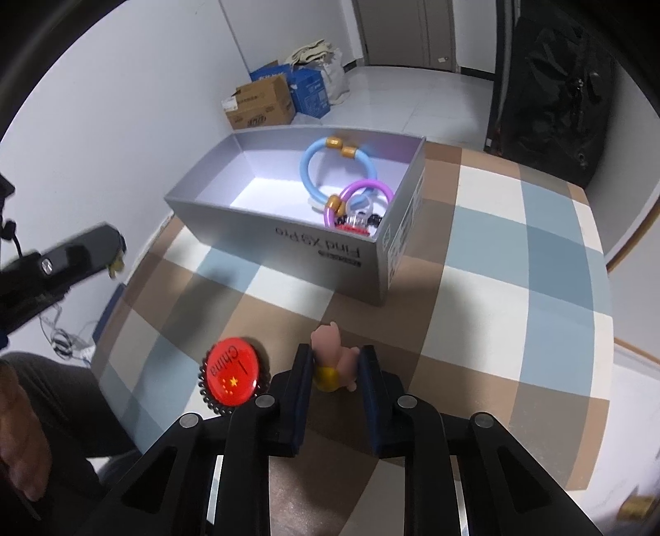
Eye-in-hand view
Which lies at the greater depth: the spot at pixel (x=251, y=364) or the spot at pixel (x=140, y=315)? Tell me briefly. That would be the spot at pixel (x=140, y=315).
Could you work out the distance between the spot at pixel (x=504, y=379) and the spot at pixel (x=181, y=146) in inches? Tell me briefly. My estimate is 46.4 in.
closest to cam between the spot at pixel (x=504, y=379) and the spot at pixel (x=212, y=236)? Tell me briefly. The spot at pixel (x=504, y=379) is closer to the camera.
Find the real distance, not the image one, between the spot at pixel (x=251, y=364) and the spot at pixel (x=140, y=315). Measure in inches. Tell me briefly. My estimate is 6.0 in.
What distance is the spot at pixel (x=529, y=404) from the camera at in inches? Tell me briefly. Close to 4.0 in.
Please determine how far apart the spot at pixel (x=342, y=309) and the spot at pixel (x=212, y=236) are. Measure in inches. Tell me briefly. Just about 4.7 in.
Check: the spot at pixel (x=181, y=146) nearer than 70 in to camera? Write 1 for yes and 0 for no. 1
